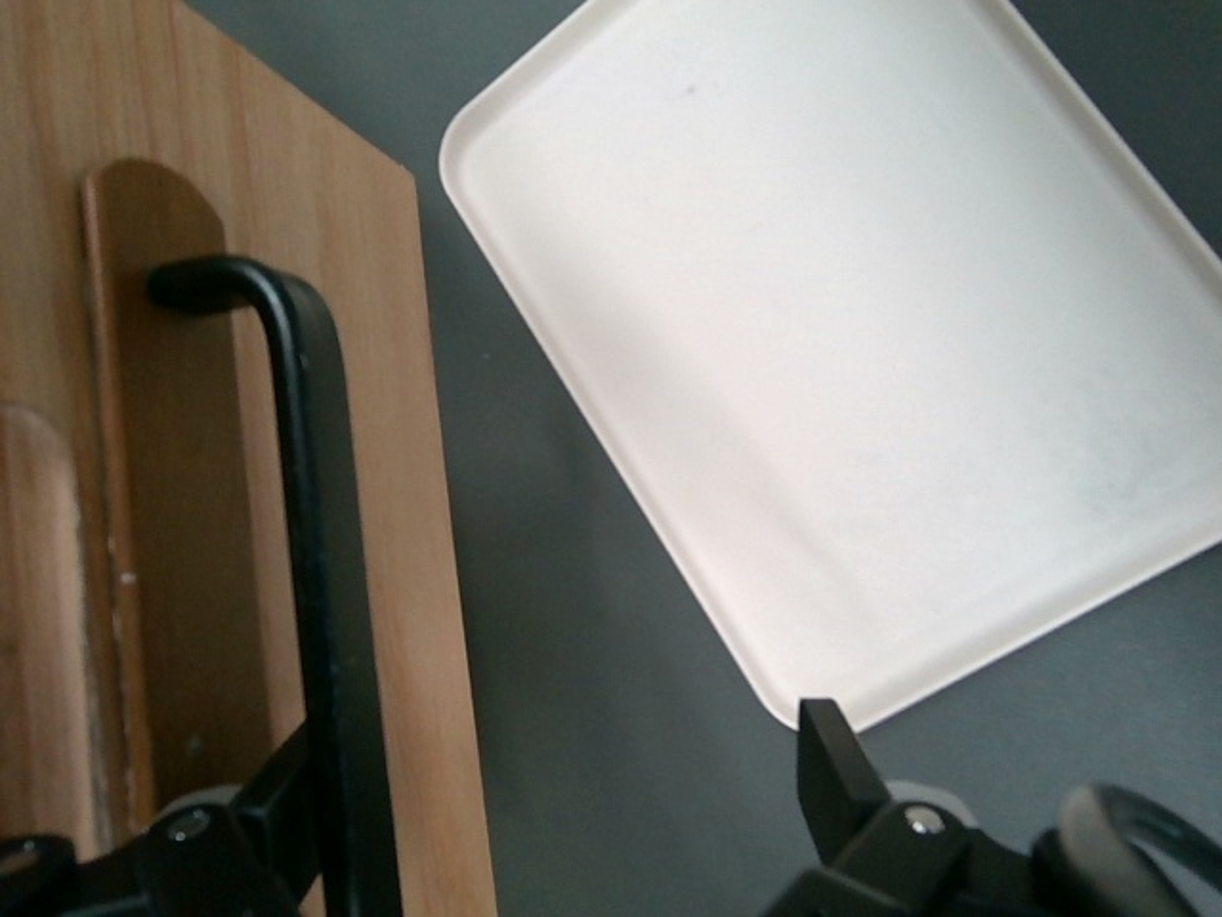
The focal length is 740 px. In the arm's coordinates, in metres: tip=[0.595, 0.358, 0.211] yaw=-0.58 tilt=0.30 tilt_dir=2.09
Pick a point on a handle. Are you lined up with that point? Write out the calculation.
Handle: pixel (358, 860)
Going straight down, the gripper lands at: (725, 565)
Gap right in the picture ~ -0.022 m
Gap up in the picture ~ -0.012 m
Picture right, in the arm's axes = (cos(yaw), sin(yaw)) = (cos(-0.58), sin(-0.58)) = (0.836, -0.548)
Picture up, in the arm's axes = (-sin(yaw), cos(yaw)) = (0.548, 0.836)
Move = gap right * picture right + gap up * picture up = -0.022 * (0.836, -0.548) + (-0.012) * (0.548, 0.836) = (-0.025, 0.002) m
Target = tip + move = (0.595, 0.358) + (-0.025, 0.002) = (0.570, 0.360) m
Distance to move = sqrt((-0.025)**2 + 0.002**2) = 0.025 m
Lined up (within 0.02 m)? 0.025 >= 0.02, so no
